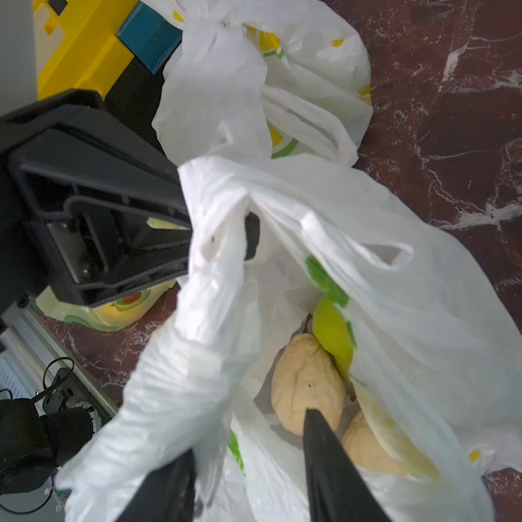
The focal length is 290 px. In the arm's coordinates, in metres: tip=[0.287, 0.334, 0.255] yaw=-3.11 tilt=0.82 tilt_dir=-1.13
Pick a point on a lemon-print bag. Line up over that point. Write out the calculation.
Lemon-print bag: at (266, 71)
Where the gripper would land: (250, 424)
Offset right in the picture ≈ -0.022 m (as if seen from straight overhead; perspective puts the point's pixel right of the landing spot)
Offset up in the picture ≈ 0.220 m
Picture right, in the arm's axes = (cos(yaw), sin(yaw)) = (cos(-3.11), sin(-3.11)) = (-1.000, -0.032)
Picture up, in the arm's axes = (-sin(yaw), cos(yaw)) = (0.032, -1.000)
Move = offset right * picture right + offset up * picture up = -0.022 * (-1.000, -0.032) + 0.220 * (0.032, -1.000) = (0.029, -0.219) m
New position = tip + move = (0.287, 0.334) + (0.029, -0.219) = (0.316, 0.115) m
Length of the move = sqrt(0.029^2 + (-0.219)^2) = 0.221 m
Lined up before the move (within 0.02 m)? 0.221 >= 0.02, so no
